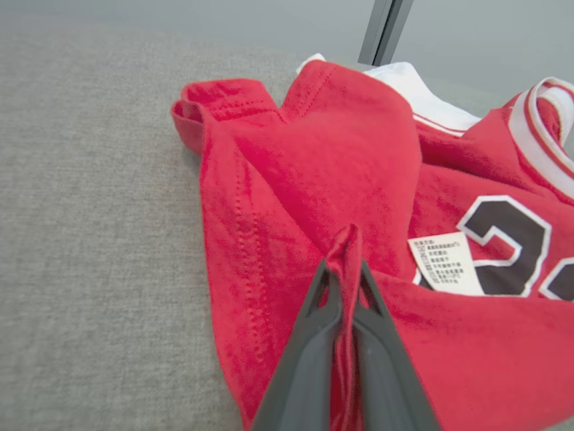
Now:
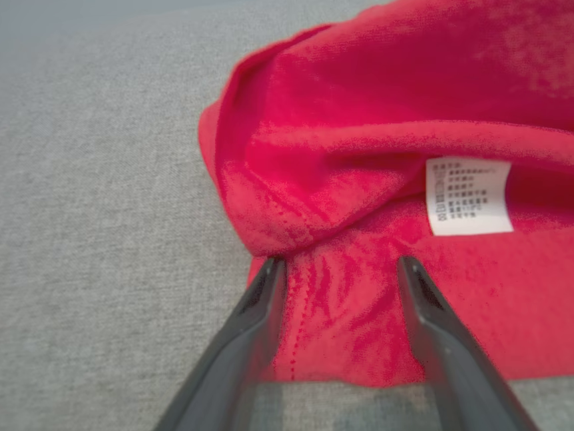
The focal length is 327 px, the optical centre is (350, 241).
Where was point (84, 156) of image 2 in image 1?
out of view
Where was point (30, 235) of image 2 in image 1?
out of view
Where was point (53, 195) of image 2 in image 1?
out of view
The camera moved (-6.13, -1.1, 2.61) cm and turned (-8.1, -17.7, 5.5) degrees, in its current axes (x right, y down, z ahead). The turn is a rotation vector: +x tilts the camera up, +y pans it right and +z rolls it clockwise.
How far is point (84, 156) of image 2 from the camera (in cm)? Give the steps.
Same point in image 1: out of view, so can't triangulate
Depth by eye ~ 14.4 cm
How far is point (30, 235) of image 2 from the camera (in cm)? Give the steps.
Same point in image 1: out of view, so can't triangulate
Depth by eye ~ 12.2 cm
